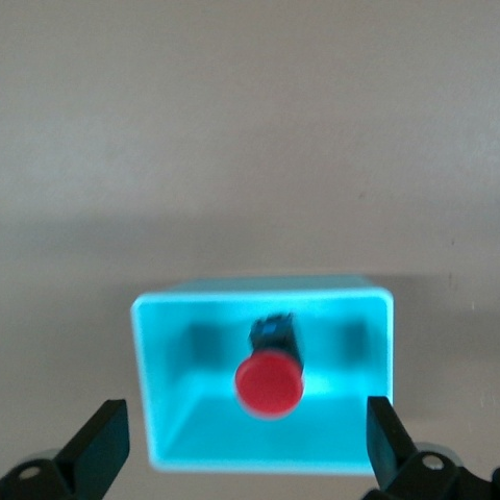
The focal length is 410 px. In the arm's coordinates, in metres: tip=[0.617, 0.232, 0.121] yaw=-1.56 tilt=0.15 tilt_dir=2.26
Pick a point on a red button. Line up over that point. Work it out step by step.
Red button: pixel (270, 382)
Going straight down, the gripper lands at: (269, 346)
Gap right in the image ≈ 0.002 m
Gap up in the image ≈ -0.017 m
Image right, in the arm's axes = (cos(yaw), sin(yaw)) = (cos(-1.56), sin(-1.56)) = (0.011, -1.000)
Image up, in the arm's axes = (-sin(yaw), cos(yaw)) = (1.000, 0.011)
Move = gap right · image right + gap up · image up = 0.002 · (0.011, -1.000) + (-0.017) · (1.000, 0.011) = (-0.017, -0.002) m
Goal = tip + move = (0.617, 0.232) + (-0.017, -0.002) = (0.600, 0.230) m
Length of the move = √((-0.017)² + (-0.002)²) = 0.017 m
Lined up before the move (within 0.02 m)? 0.017 < 0.02, so yes
